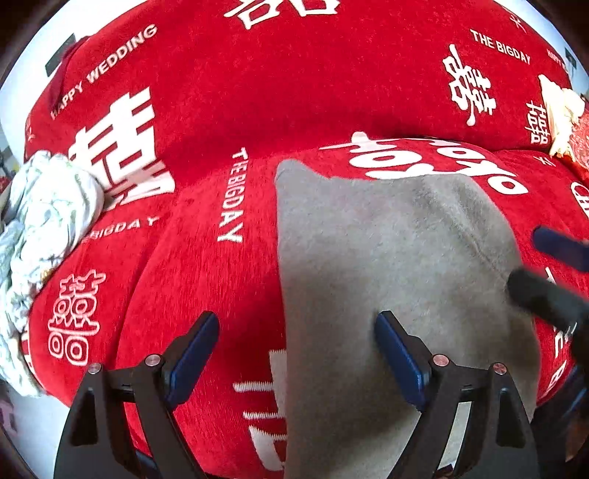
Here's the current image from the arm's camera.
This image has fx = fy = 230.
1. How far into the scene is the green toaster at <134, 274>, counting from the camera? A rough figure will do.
There isn't a green toaster in this view.
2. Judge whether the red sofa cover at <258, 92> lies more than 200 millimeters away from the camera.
yes
